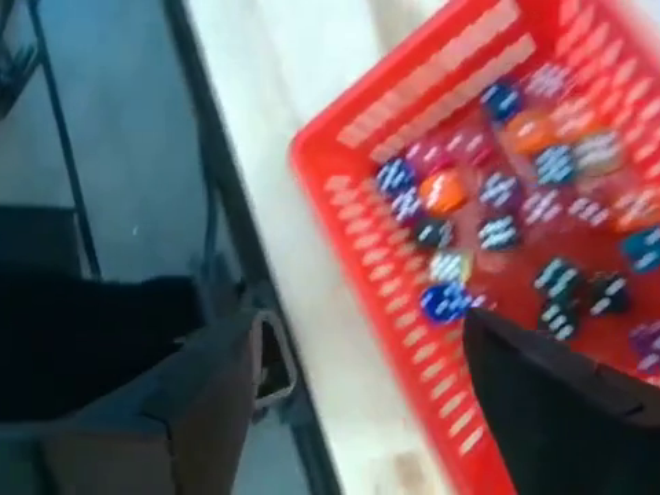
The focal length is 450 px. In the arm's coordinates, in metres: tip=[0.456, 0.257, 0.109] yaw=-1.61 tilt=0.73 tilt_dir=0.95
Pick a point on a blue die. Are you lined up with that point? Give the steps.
Blue die: pixel (649, 248)
Spot straight below the gripper: (492, 295)
Error right in the picture ≈ 0.054 m
Error up in the picture ≈ 0.019 m
Picture right, in the arm's axes = (cos(yaw), sin(yaw)) = (cos(-1.61), sin(-1.61)) = (-0.039, -0.999)
Picture up, in the arm's axes = (-sin(yaw), cos(yaw)) = (0.999, -0.039)
Move = error right × picture right + error up × picture up = 0.054 × (-0.039, -0.999) + 0.019 × (0.999, -0.039) = (0.017, -0.055) m
Target = tip + move = (0.456, 0.257) + (0.017, -0.055) = (0.473, 0.202) m
Distance to move = √(0.017² + (-0.055)²) = 0.058 m
Lined up (within 0.02 m)? 0.058 ≥ 0.02, so no
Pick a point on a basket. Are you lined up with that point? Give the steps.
Basket: pixel (487, 40)
Spot straight below the gripper: (492, 295)
Error right in the picture ≈ 0.007 m
Error up in the picture ≈ 0.095 m
Picture right, in the arm's axes = (cos(yaw), sin(yaw)) = (cos(-1.61), sin(-1.61)) = (-0.039, -0.999)
Picture up, in the arm's axes = (-sin(yaw), cos(yaw)) = (0.999, -0.039)
Move = error right × picture right + error up × picture up = 0.007 × (-0.039, -0.999) + 0.095 × (0.999, -0.039) = (0.095, -0.011) m
Target = tip + move = (0.456, 0.257) + (0.095, -0.011) = (0.551, 0.246) m
Distance to move = √(0.095² + (-0.011)²) = 0.096 m
Lined up (within 0.02 m)? 0.096 ≥ 0.02, so no
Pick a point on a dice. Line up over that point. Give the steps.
Dice: pixel (432, 228)
Spot straight below the gripper: (492, 295)
Error right in the picture ≈ -0.024 m
Error up in the picture ≈ 0.028 m
Picture right, in the arm's axes = (cos(yaw), sin(yaw)) = (cos(-1.61), sin(-1.61)) = (-0.039, -0.999)
Picture up, in the arm's axes = (-sin(yaw), cos(yaw)) = (0.999, -0.039)
Move = error right × picture right + error up × picture up = -0.024 × (-0.039, -0.999) + 0.028 × (0.999, -0.039) = (0.029, 0.023) m
Target = tip + move = (0.456, 0.257) + (0.029, 0.023) = (0.485, 0.280) m
Distance to move = √(0.029² + 0.023²) = 0.037 m
Already lined up (within 0.02 m)? 0.037 ≥ 0.02, so no
